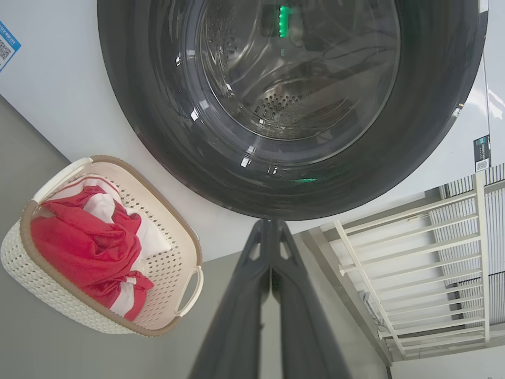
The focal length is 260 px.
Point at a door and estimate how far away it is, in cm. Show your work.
Location: (143, 105)
Opposite edges: (123, 110), (458, 110)
Apparent size = 458 - 123 = 335 px
Physical size ~ 47.7 cm
Distance = focal length * physical size / apparent size = 260 * 47.7 / 335 = 37.0 cm
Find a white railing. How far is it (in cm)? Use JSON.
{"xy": [416, 250], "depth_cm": 185.9}
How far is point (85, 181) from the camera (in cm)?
44.4
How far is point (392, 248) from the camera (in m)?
1.897
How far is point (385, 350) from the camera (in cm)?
265.2
